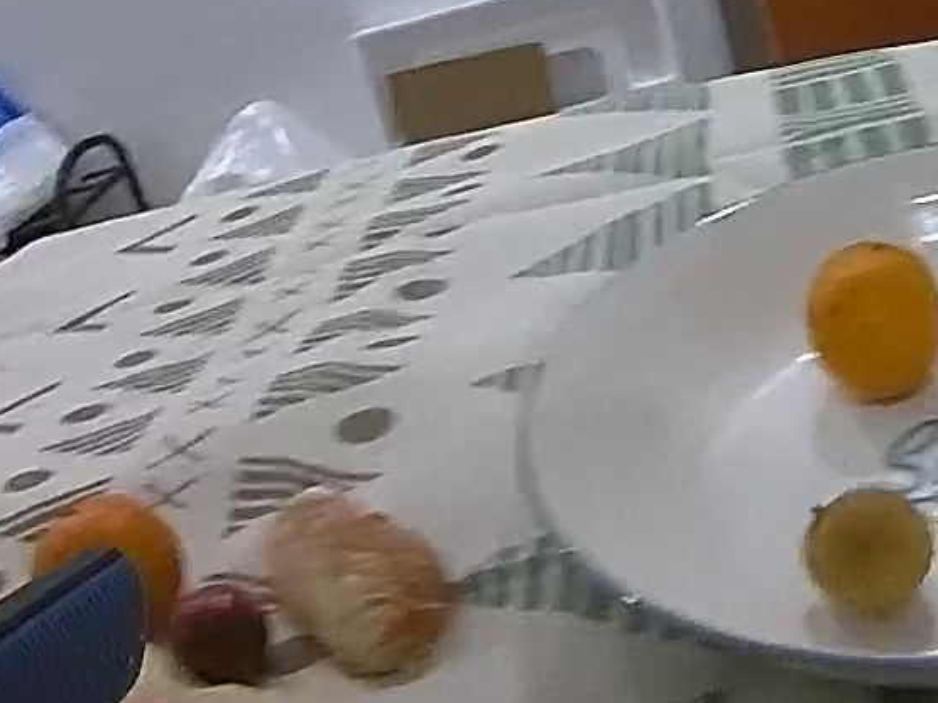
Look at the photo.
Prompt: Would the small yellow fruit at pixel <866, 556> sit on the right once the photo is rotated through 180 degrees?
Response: no

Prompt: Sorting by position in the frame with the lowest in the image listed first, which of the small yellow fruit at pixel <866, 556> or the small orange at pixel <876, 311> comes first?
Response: the small yellow fruit

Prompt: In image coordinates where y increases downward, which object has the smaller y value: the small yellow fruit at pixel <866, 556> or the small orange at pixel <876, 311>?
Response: the small orange

